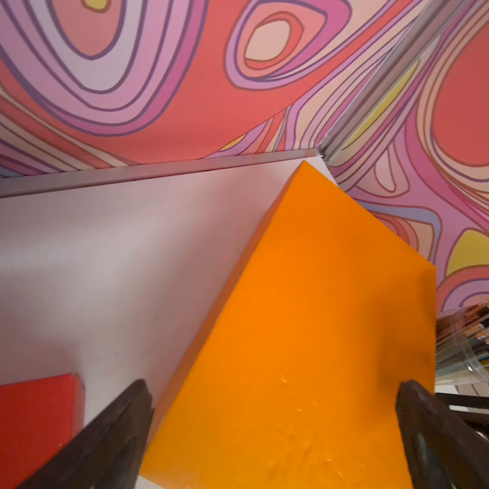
Camera view: the orange lid left or right of the gripper?
right

Please estimate how far the orange lid lies ahead of the gripper tips along its pointing axis. Round it.
0.14 metres

